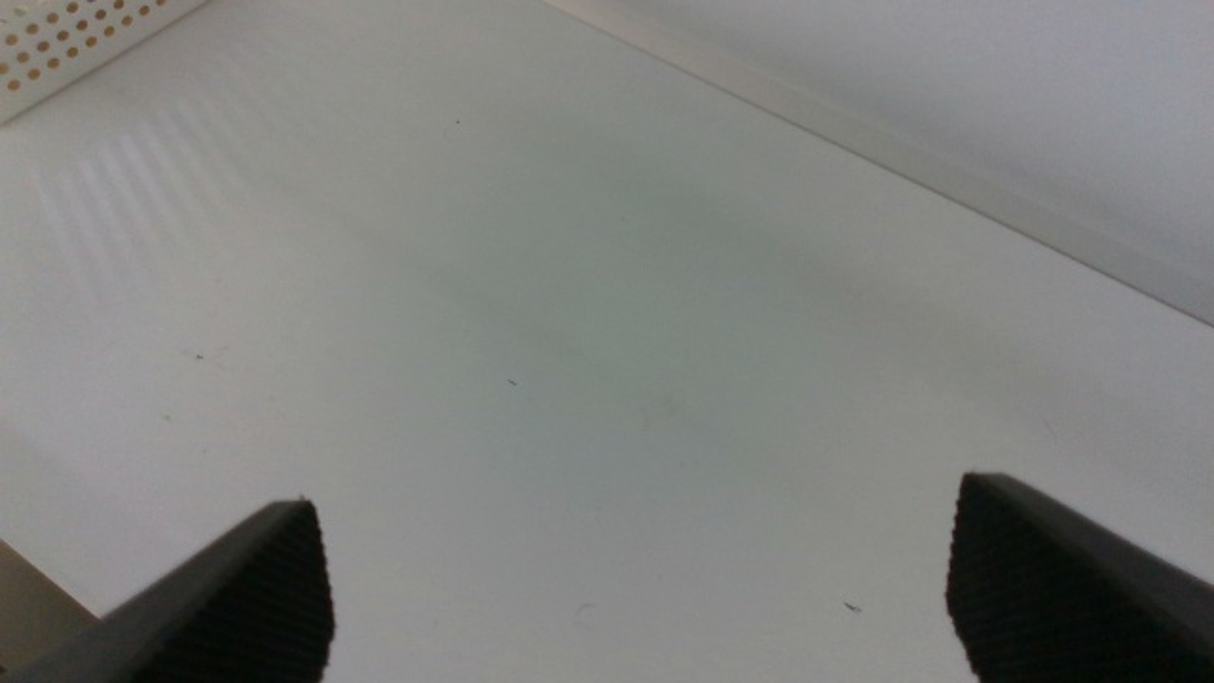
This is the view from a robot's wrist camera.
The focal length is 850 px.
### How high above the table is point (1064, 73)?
roughly 9.0 centimeters

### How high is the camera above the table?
roughly 48.7 centimeters

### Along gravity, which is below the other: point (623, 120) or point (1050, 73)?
point (623, 120)

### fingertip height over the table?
roughly 36.8 centimeters

